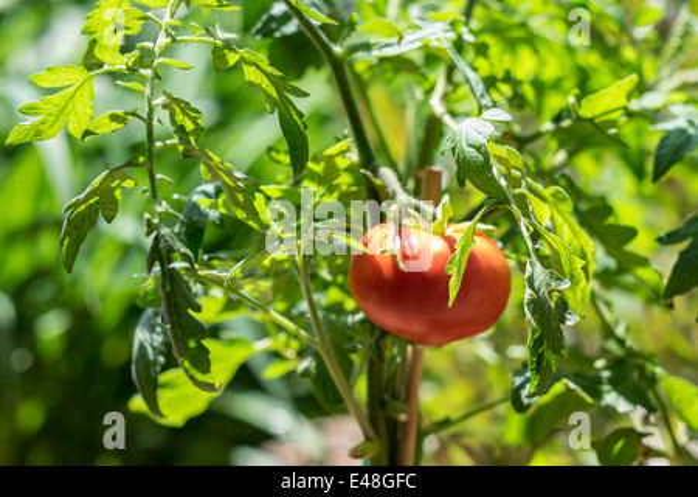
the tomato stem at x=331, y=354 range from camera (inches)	24.4
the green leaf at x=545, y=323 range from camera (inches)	20.1
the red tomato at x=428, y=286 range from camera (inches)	22.1
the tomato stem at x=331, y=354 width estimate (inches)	0.3
